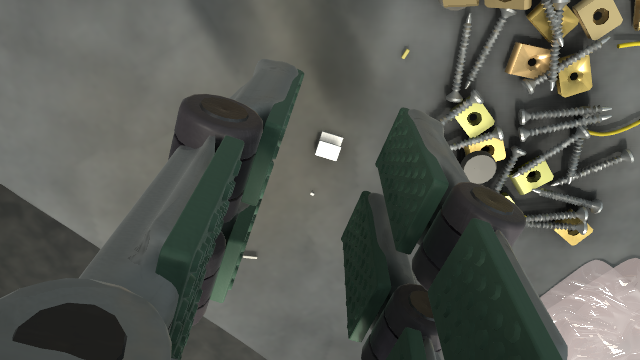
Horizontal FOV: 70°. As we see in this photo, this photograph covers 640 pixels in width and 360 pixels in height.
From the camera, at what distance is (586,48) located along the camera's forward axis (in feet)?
0.560

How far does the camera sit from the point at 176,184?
0.223 feet

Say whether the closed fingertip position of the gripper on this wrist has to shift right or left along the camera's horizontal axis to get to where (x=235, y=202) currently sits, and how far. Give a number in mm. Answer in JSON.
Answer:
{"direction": "left", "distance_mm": 18}

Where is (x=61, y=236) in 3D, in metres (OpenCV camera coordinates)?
(-0.550, 0.120, 0.979)

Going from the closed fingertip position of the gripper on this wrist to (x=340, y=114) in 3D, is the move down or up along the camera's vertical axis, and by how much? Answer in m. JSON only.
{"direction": "up", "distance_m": 0.030}

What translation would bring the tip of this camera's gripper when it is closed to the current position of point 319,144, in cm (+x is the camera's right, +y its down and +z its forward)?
(-0.1, -1.7, 6.4)

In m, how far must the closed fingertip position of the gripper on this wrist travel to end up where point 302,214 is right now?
0.087

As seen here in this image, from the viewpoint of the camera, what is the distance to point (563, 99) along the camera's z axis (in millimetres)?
187

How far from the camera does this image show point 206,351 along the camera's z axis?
1.116 meters

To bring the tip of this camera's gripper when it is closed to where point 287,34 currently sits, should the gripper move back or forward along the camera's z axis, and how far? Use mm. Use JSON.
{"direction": "forward", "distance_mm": 49}

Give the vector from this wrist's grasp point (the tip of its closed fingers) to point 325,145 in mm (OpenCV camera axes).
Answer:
(1, -17, 64)

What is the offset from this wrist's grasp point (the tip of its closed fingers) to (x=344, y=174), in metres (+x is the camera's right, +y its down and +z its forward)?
(0.010, -0.005, 0.075)

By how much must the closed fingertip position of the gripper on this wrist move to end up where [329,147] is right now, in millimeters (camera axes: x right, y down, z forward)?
(3, -16, 65)

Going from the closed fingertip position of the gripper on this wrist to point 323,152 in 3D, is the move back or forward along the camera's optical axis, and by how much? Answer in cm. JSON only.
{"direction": "forward", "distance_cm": 6.6}

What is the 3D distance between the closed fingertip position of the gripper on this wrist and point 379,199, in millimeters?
23

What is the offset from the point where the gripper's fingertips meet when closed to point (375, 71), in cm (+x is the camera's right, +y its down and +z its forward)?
(2.1, -4.6, 5.4)

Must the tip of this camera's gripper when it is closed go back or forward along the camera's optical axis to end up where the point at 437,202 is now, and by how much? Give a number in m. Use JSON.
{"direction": "back", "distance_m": 0.031}
